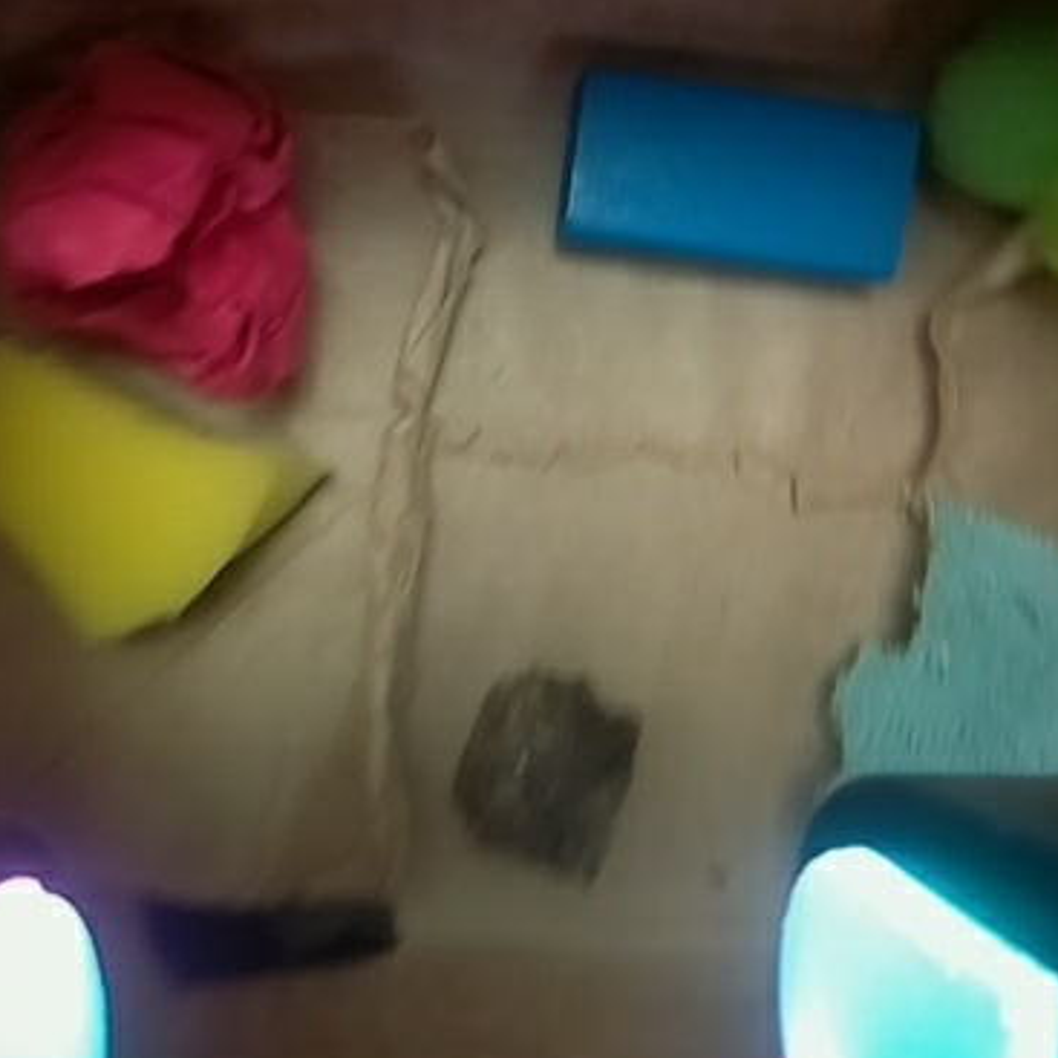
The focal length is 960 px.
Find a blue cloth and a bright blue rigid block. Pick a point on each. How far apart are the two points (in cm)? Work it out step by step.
Blue cloth: at (1024, 676), depth ≈ 16.6 cm
Bright blue rigid block: at (684, 171), depth ≈ 16.9 cm
Difference in the image plane ≈ 11.0 cm
Depth difference = 16.9 − 16.6 = 0.3 cm
Straight-line distance = √(difference in the image plane² + depth difference²) = √(11.0² + 0.3²) = 11.0 cm
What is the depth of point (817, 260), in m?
0.169
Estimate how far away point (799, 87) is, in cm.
17.4
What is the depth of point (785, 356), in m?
0.187
